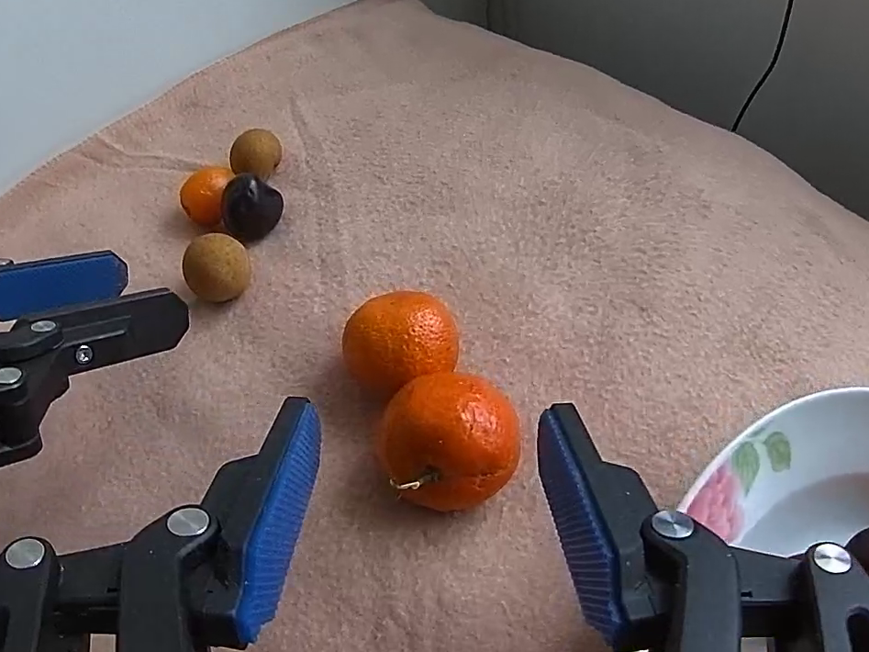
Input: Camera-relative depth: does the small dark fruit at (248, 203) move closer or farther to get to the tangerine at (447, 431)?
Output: Closer
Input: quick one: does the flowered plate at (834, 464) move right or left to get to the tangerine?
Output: Left
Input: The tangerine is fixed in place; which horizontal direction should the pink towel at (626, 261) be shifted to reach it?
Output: Left
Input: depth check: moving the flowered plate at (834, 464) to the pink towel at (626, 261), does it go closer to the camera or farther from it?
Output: Farther
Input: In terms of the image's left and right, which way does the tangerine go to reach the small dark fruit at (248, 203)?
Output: Left
